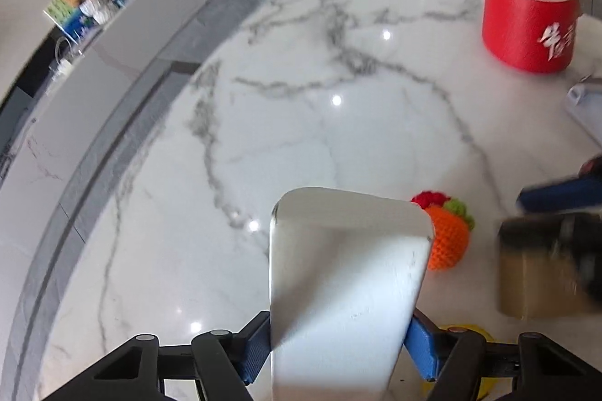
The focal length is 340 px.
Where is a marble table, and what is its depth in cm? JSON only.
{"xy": [294, 122], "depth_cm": 31.9}
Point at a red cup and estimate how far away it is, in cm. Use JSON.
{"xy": [531, 17], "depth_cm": 20.0}
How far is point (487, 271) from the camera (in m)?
0.224
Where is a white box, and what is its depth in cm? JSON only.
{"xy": [344, 291], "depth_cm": 11.1}
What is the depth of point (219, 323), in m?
0.271
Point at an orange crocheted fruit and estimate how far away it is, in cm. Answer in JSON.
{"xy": [449, 236], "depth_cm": 19.3}
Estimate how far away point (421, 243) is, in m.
0.103
